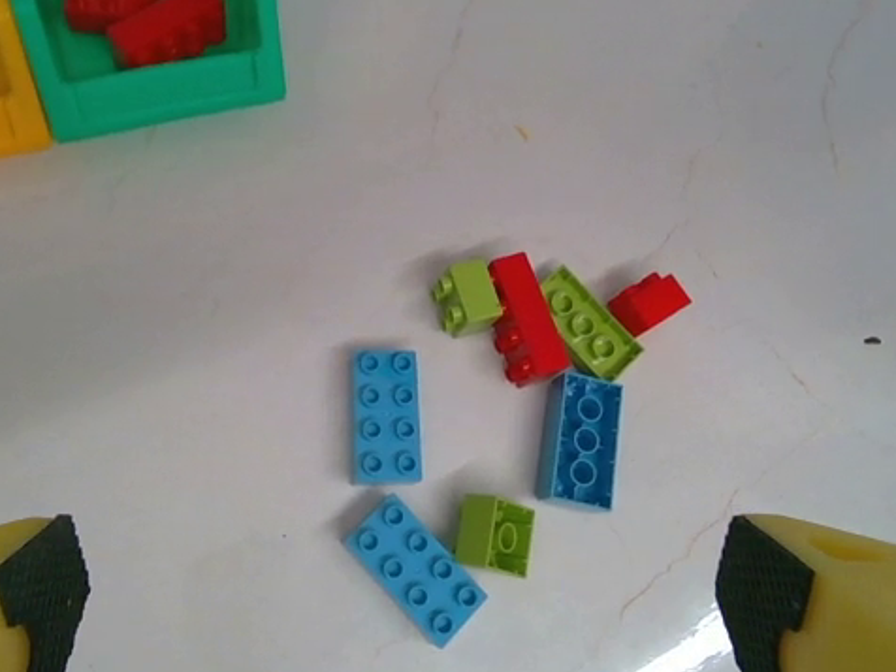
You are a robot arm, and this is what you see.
> Calling sorted(objects, key=lambda o: o.y) on pixel coordinates with y pointing down, which is first, the lime green lego seen at (603, 349) or the light blue lego seen at (578, 456)?
the lime green lego
> To slide the lime green lego seen at (603, 349) toward the centre of the photo, which side of it should you push on, left or right?
right
> A caption banner slides in from one edge of the photo. From which edge, top or bottom, must it come to cover the lime green lego seen at (603, 349) before the light blue lego seen at (578, 456)?
top
